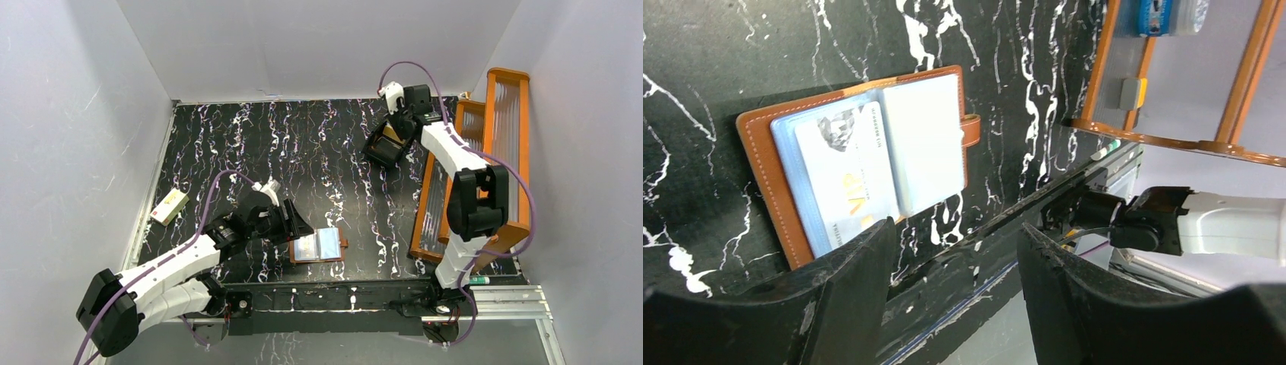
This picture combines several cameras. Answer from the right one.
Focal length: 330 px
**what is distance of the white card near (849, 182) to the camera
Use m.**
I'd estimate 0.196 m.

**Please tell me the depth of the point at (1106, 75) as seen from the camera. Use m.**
I'd estimate 0.426 m.

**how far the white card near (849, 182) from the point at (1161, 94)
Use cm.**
63.8 cm or so.

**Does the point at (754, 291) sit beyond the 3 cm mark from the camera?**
yes

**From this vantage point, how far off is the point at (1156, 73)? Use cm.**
Roughly 60.4 cm from the viewpoint.

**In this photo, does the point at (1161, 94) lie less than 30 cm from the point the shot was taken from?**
no

